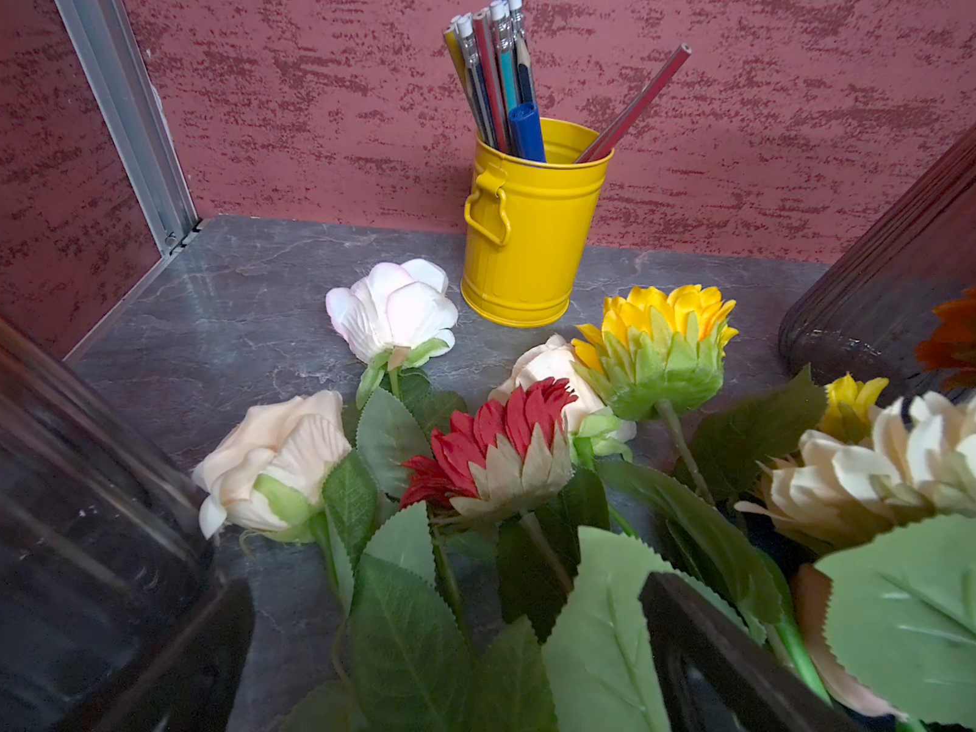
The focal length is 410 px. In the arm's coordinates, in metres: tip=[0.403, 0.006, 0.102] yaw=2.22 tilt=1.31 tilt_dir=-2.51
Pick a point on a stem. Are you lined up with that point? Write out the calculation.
Stem: pixel (667, 413)
Spot straight below the gripper: (434, 676)
Offset right in the image ≈ 0.115 m
Offset up in the image ≈ 0.104 m
Image right, in the arm's axes = (cos(yaw), sin(yaw)) = (cos(2.22), sin(2.22)) = (-0.605, 0.797)
Image up, in the arm's axes = (-sin(yaw), cos(yaw)) = (-0.797, -0.605)
Move = offset right × image right + offset up × image up = 0.115 × (-0.605, 0.797) + 0.104 × (-0.797, -0.605) = (-0.152, 0.029) m
New position = tip + move = (0.403, 0.006) + (-0.152, 0.029) = (0.251, 0.035) m
Distance to move = √((-0.152)² + 0.029²) = 0.155 m
Lined up (within 0.02 m)? 0.155 ≥ 0.02, so no
